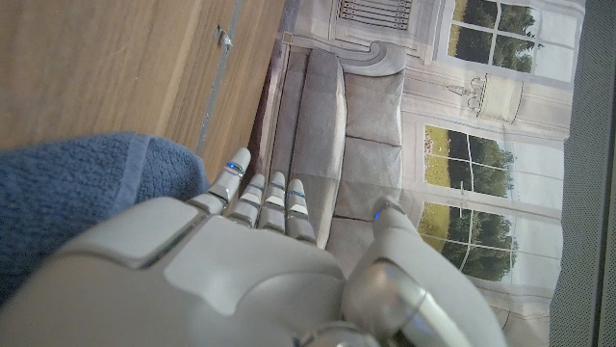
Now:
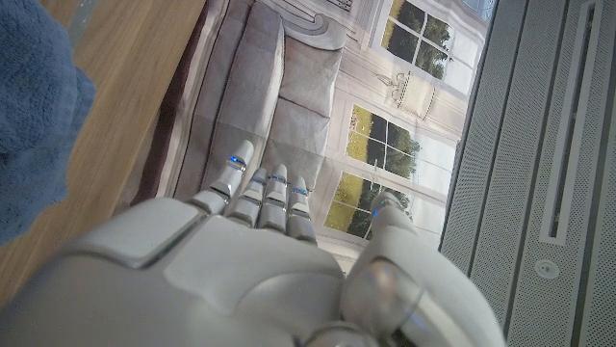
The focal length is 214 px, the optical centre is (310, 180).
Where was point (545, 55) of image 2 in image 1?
out of view
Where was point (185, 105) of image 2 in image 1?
[262, 162]
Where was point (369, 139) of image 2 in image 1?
[449, 160]
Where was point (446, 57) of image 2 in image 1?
[533, 45]
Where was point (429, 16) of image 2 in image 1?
[503, 5]
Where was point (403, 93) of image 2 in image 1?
[482, 98]
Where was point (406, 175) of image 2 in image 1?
[502, 194]
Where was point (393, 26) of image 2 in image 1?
[459, 30]
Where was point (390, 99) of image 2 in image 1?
[466, 109]
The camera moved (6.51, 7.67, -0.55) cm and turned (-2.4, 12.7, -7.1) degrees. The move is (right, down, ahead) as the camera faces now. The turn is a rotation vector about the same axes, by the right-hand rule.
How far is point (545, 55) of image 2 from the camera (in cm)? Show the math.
Match in image 1: out of view, so can't triangulate
Depth ≈ 124.8 cm
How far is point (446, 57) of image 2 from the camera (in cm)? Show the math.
Match in image 1: (533, 45)
Lens distortion: small, but non-square pixels can throw off triangulation
Depth ≈ 74.1 cm
